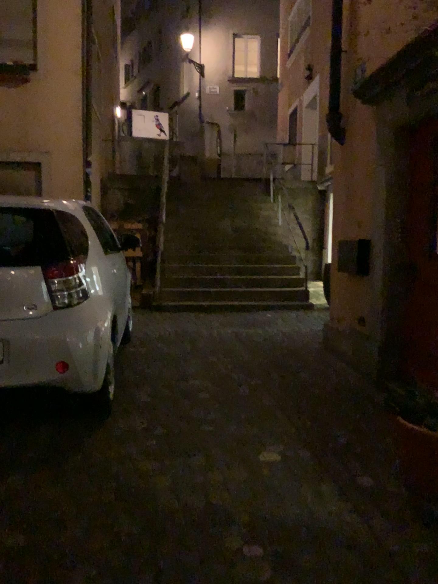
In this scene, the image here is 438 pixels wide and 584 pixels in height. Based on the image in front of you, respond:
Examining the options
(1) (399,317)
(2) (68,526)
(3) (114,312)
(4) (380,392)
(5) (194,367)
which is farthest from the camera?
(3) (114,312)

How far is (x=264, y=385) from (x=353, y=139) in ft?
7.49

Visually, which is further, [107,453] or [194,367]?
[194,367]

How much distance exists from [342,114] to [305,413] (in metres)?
2.79

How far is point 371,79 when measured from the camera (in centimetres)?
231

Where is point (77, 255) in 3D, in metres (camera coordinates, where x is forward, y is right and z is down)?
(3.10, -0.90, -0.19)

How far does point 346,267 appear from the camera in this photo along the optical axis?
174 inches

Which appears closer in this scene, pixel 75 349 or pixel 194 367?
pixel 75 349

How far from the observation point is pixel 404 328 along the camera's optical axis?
3.74m

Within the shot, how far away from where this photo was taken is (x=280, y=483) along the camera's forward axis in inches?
95.4

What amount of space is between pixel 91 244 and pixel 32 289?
1.93 ft

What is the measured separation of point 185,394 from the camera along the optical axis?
11.8ft

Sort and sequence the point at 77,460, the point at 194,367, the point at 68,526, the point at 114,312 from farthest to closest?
the point at 114,312
the point at 194,367
the point at 77,460
the point at 68,526

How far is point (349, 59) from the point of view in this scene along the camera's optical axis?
4.27 meters

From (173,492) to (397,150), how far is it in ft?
9.64

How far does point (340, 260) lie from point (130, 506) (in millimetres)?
3092

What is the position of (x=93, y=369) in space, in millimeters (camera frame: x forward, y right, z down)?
(2889, -739, 498)

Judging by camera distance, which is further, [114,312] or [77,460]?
[114,312]

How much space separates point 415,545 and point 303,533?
446 mm

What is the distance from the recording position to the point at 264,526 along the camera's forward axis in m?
2.10

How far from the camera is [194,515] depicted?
218 centimetres

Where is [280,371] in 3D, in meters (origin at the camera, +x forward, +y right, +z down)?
(4.14, 0.53, 0.73)

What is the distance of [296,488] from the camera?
238 centimetres
